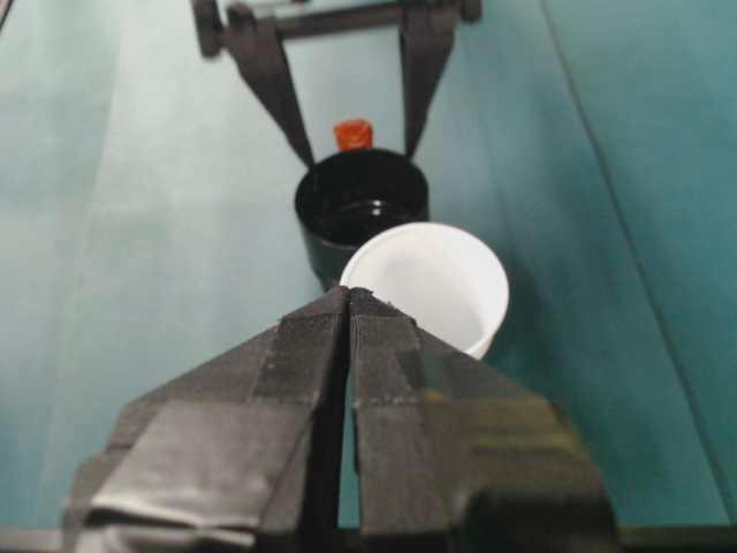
The difference in camera distance, point column 560, row 72 minus point column 708, row 507, is 187 millimeters.
In this photo, of point column 273, row 226 and point column 686, row 38, the one closer to the camera is point column 273, row 226.
The image puts point column 159, row 77 at a depth of 558 millimeters.
Of the pair point column 191, row 312 and point column 393, row 68, the one farther out is point column 393, row 68.
